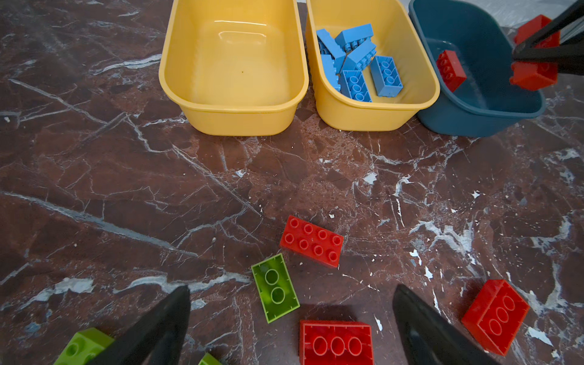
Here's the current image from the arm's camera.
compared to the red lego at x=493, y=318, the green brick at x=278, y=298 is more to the left in this shot.
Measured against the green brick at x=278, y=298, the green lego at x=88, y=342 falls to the left in the image.
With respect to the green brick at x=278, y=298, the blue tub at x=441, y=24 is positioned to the right in the frame.
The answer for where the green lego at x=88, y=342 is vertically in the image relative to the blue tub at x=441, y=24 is down.
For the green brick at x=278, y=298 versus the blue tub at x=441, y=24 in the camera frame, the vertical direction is down.
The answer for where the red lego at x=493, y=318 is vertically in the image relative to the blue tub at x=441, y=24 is down.
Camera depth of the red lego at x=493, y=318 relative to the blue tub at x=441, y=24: closer.
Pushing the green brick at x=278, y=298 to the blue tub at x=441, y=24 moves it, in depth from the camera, farther
